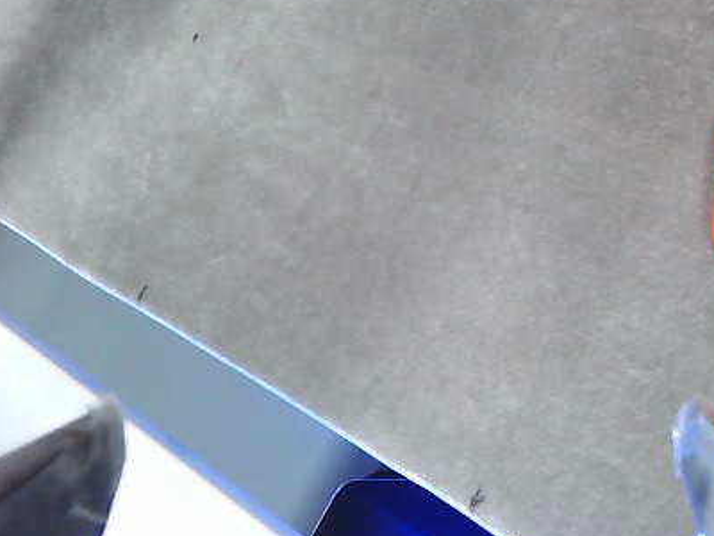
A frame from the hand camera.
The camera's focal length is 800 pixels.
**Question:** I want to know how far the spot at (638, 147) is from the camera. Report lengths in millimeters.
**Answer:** 339 mm

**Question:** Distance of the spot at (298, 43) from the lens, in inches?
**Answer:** 17.6 in

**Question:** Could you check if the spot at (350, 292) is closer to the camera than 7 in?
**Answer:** no

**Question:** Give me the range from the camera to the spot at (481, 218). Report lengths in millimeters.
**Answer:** 363 mm

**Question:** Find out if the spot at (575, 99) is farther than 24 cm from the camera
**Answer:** yes

